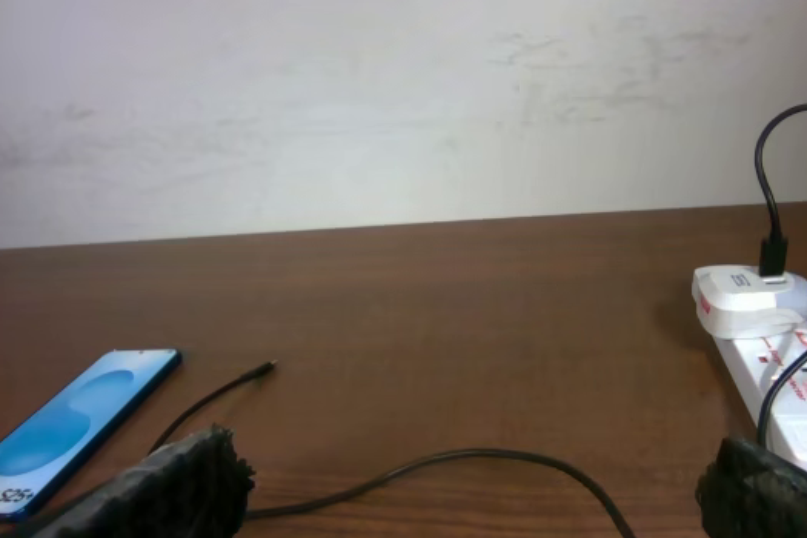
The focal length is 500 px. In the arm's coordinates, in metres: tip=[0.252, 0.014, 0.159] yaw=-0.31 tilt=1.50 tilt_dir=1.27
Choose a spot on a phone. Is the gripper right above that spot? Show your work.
Phone: pixel (60, 435)
Going straight down, the gripper lands: below the image
Error right in the image ≈ -0.317 m
Error up in the image ≈ 0.182 m
Image right, in the arm's axes = (cos(yaw), sin(yaw)) = (cos(-0.31), sin(-0.31)) = (0.952, -0.305)
Image up, in the arm's axes = (-sin(yaw), cos(yaw)) = (0.305, 0.952)
Move = error right · image right + error up · image up = -0.317 · (0.952, -0.305) + 0.182 · (0.305, 0.952) = (-0.246, 0.270) m
Goal = tip + move = (0.252, 0.014) + (-0.246, 0.270) = (0.006, 0.284) m
Distance to move = √((-0.246)² + 0.270²) = 0.365 m
Lined up (within 0.02 m)? 0.365 ≥ 0.02, so no
